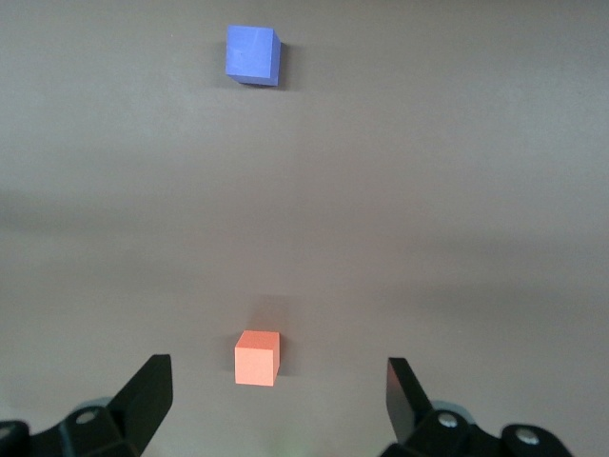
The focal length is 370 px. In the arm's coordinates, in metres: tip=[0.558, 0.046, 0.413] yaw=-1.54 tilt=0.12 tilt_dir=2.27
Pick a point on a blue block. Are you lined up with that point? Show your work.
Blue block: at (252, 47)
Going straight down, the gripper lands at: (322, 217)
Offset right in the image ≈ -0.085 m
Offset up in the image ≈ 0.234 m
Image right, in the arm's axes = (cos(yaw), sin(yaw)) = (cos(-1.54), sin(-1.54)) = (0.031, -1.000)
Image up, in the arm's axes = (-sin(yaw), cos(yaw)) = (1.000, 0.031)
Move = offset right × image right + offset up × image up = -0.085 × (0.031, -1.000) + 0.234 × (1.000, 0.031) = (0.231, 0.092) m
Target = tip + move = (0.558, 0.046) + (0.231, 0.092) = (0.789, 0.138) m
Length of the move = √(0.231² + 0.092²) = 0.249 m
Lined up (within 0.02 m)? 0.249 ≥ 0.02, so no
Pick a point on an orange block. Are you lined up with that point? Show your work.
Orange block: at (257, 349)
Going straight down, the gripper lands at: (322, 217)
Offset right in the image ≈ -0.099 m
Offset up in the image ≈ -0.198 m
Image right, in the arm's axes = (cos(yaw), sin(yaw)) = (cos(-1.54), sin(-1.54)) = (0.031, -1.000)
Image up, in the arm's axes = (-sin(yaw), cos(yaw)) = (1.000, 0.031)
Move = offset right × image right + offset up × image up = -0.099 × (0.031, -1.000) + (-0.198) × (1.000, 0.031) = (-0.201, 0.093) m
Target = tip + move = (0.558, 0.046) + (-0.201, 0.093) = (0.357, 0.139) m
Length of the move = √((-0.201)² + 0.093²) = 0.221 m
Lined up (within 0.02 m)? 0.221 ≥ 0.02, so no
